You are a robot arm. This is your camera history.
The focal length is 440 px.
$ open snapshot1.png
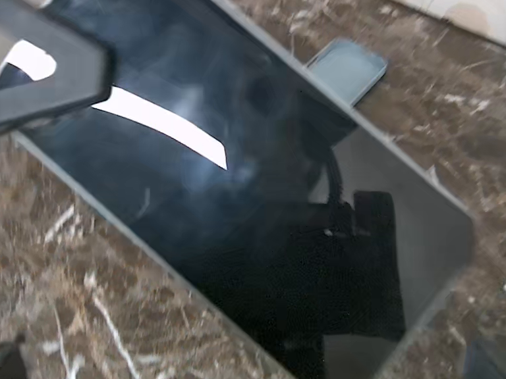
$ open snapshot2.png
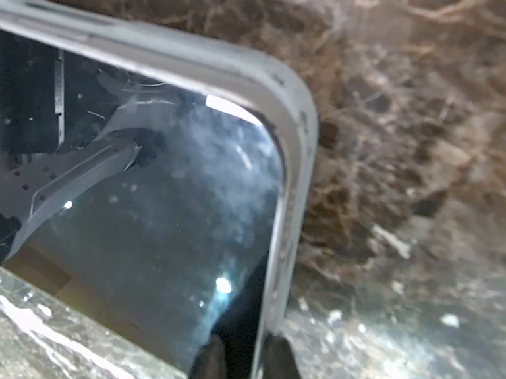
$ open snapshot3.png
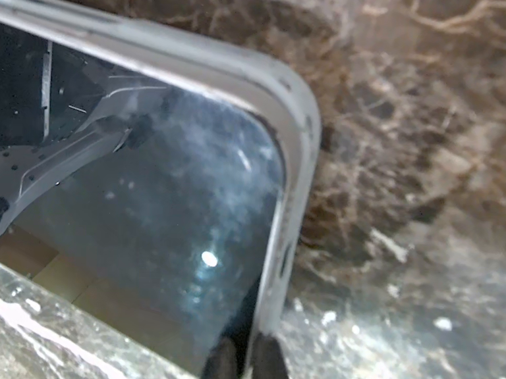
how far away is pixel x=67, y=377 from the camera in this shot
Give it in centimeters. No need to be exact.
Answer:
17 cm
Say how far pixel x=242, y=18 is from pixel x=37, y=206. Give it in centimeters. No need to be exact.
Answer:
6 cm
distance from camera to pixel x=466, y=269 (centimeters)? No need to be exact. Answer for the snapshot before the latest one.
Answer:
9 cm
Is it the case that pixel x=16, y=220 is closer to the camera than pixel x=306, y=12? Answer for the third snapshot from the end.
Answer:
Yes
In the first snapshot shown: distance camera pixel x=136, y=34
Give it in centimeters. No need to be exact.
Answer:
12 cm
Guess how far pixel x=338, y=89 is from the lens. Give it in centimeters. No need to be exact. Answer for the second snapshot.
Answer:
8 cm
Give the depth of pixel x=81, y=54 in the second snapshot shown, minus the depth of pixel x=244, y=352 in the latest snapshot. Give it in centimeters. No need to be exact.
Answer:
-2 cm
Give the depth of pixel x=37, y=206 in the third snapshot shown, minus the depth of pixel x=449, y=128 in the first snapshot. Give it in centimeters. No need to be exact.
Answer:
-35 cm
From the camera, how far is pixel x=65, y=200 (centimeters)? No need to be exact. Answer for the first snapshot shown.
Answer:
46 cm
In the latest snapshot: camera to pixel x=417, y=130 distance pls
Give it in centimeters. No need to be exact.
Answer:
8 cm
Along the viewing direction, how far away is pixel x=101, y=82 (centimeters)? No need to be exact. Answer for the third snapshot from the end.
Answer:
13 cm
